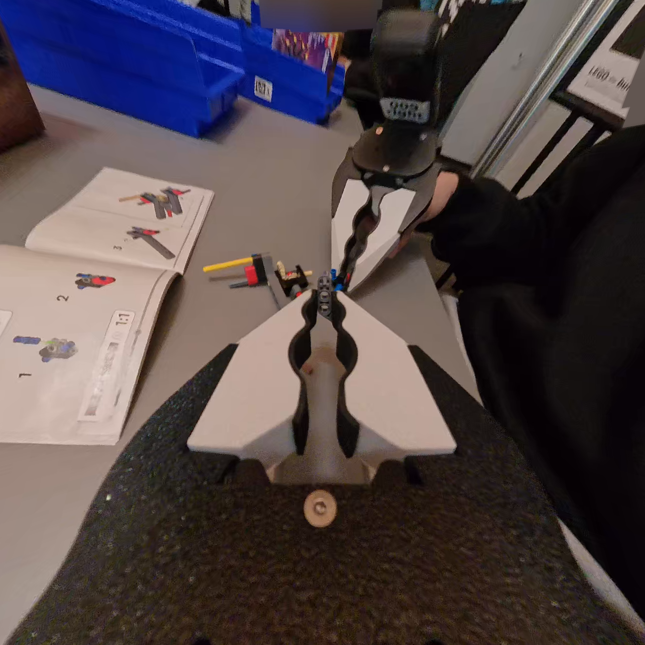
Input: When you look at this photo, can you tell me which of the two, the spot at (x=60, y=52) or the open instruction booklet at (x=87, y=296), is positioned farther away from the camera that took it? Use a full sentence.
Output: When the spot at (x=60, y=52) and the open instruction booklet at (x=87, y=296) are compared by camera distance, the farther is the spot at (x=60, y=52).
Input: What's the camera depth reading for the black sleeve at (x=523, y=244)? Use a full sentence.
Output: In this image, the depth of the black sleeve at (x=523, y=244) is roughly 32.8cm.
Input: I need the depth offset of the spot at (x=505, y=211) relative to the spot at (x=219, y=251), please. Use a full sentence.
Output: With the spot at (x=219, y=251) set to zero depth, the spot at (x=505, y=211) sits at 5.9cm.
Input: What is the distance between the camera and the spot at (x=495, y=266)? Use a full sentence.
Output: By my estimate, the spot at (x=495, y=266) is 34.7cm from the camera.
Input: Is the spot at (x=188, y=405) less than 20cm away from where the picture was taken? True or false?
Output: true
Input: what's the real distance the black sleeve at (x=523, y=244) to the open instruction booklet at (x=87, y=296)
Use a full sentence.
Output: From the black sleeve at (x=523, y=244) to the open instruction booklet at (x=87, y=296) it is 42.6cm.
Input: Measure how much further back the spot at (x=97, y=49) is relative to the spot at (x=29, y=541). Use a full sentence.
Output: The distance from the camera to the spot at (x=97, y=49) exceeds that to the spot at (x=29, y=541) by 19.4cm.
